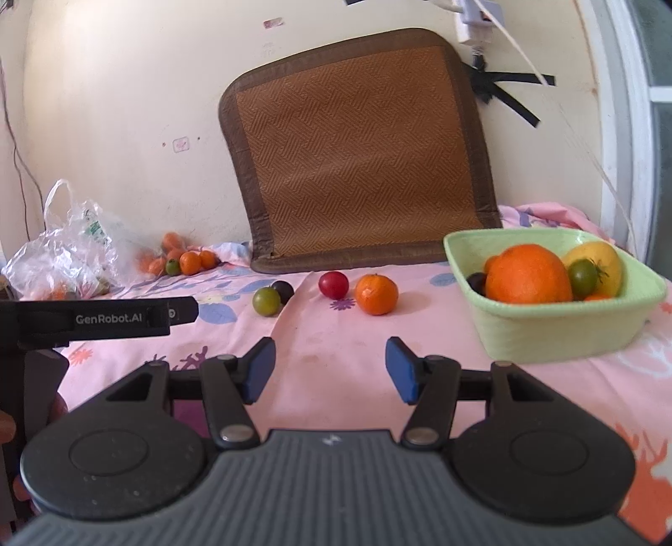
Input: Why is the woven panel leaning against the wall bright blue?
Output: It isn't blue; it's brown.
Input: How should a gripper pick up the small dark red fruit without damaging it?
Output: Gently, with a light squeeze
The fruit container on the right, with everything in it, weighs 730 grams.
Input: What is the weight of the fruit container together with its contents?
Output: The container and its contents weigh 730 grams.
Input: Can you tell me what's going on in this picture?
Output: A black gripper with blue-tipped jaws faces a bed-like surface covered in pink printed cloth, with small round fruits, a container of fruit, a plastic bag and a brown woven panel leaning against the wall.
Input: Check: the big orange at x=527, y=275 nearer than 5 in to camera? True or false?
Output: false
